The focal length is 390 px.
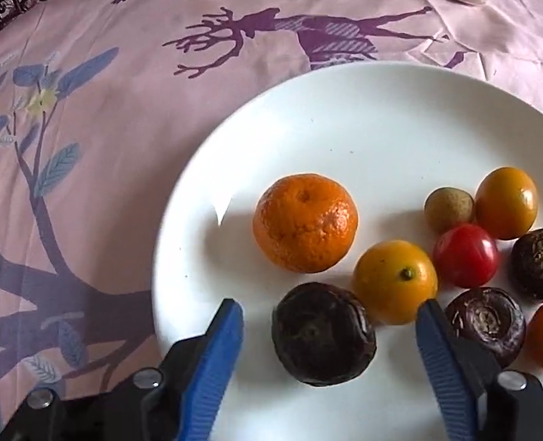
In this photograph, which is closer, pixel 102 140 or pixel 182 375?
pixel 182 375

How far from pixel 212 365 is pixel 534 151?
0.217 m

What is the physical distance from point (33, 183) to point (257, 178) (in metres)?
0.157

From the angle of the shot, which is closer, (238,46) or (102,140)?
(102,140)

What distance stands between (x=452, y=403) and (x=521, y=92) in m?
0.268

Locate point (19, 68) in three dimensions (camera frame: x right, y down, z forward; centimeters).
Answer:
(-25.0, -13.9, 29.0)

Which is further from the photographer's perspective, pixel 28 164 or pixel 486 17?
pixel 486 17

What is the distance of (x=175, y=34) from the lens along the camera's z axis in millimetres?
291

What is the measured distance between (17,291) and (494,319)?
0.814 feet

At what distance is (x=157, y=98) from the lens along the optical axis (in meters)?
0.245

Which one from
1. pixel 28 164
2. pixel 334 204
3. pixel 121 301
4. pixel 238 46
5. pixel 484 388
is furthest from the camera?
pixel 238 46

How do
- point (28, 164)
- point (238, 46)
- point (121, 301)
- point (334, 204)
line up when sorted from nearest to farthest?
point (334, 204) → point (121, 301) → point (28, 164) → point (238, 46)

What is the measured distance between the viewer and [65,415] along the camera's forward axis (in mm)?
74

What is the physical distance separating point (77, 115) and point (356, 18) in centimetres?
24.1

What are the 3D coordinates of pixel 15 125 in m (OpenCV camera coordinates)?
(-0.210, -0.073, 0.253)

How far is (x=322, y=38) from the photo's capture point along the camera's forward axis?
0.908ft

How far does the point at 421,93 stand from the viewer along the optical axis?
8.43 inches

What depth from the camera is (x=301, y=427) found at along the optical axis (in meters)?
0.141

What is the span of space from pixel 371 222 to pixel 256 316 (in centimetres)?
7.4

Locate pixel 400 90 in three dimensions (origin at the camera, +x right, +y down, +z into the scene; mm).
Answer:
(77, -80, 215)

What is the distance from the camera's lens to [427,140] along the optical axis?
0.696 ft

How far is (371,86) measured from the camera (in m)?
0.214

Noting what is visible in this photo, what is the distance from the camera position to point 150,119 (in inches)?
9.29
